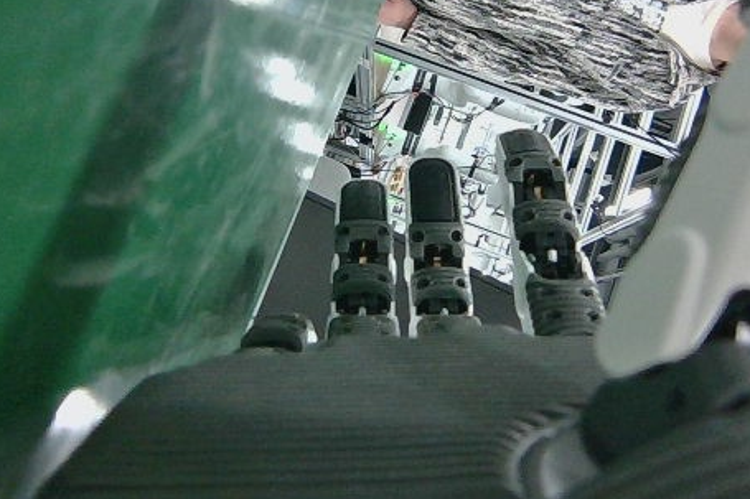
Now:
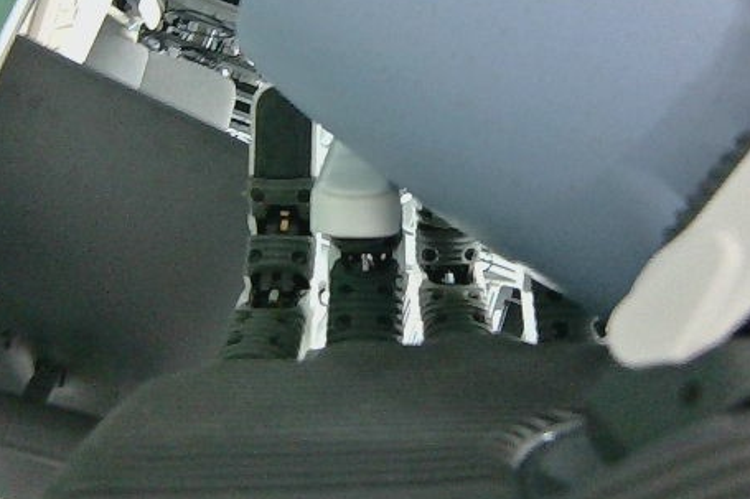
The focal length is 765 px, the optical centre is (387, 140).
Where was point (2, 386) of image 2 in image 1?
out of view
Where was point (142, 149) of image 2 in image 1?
hidden
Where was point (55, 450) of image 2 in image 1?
out of view
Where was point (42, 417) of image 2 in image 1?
out of view
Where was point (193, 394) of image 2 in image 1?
on the gripper
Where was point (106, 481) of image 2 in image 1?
on the gripper
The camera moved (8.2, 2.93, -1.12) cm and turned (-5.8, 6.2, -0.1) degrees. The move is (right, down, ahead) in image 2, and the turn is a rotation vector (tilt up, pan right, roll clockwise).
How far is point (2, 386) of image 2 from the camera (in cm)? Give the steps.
In image 1: out of view, so can't triangulate
Estimated depth ≈ 63.3 cm
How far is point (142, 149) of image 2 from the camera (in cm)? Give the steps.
In image 1: hidden, so can't triangulate
Estimated depth ≈ 53.0 cm
